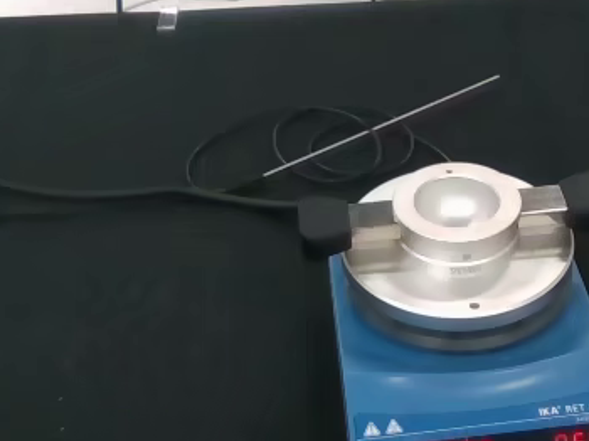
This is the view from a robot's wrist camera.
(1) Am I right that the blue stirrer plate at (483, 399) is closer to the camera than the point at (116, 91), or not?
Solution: yes
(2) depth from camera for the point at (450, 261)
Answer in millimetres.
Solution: 588
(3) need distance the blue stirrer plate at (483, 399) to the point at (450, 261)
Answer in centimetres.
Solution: 8.1
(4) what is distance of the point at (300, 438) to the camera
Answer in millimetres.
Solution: 627
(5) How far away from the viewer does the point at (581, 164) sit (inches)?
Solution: 32.3
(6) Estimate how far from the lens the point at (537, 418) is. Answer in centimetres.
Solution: 55.6
